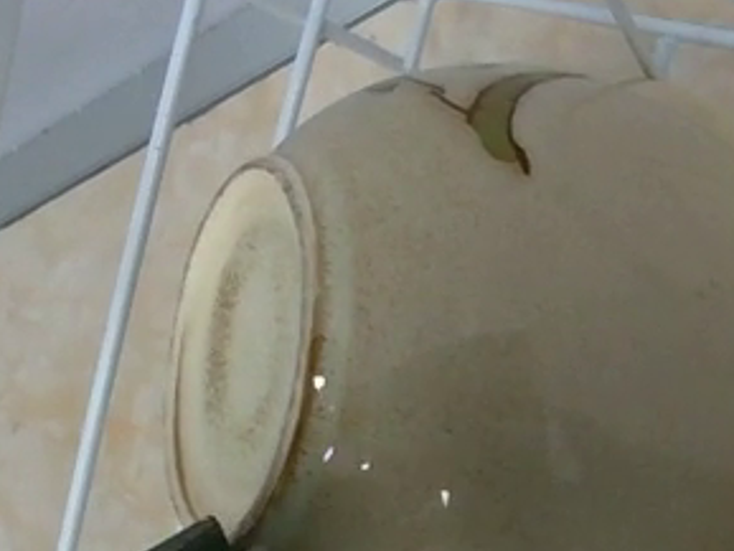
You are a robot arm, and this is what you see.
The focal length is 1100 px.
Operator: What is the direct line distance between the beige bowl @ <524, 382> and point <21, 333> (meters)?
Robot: 0.267 meters or so.
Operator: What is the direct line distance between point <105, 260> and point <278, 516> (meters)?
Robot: 0.217 meters or so.
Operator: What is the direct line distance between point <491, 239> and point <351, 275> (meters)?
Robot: 0.018 meters or so.
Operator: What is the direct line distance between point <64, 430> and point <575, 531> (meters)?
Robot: 0.249 meters or so.
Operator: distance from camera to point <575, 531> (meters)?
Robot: It's 0.133 meters away.
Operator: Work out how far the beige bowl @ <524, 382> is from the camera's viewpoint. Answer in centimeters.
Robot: About 13.3 centimeters.
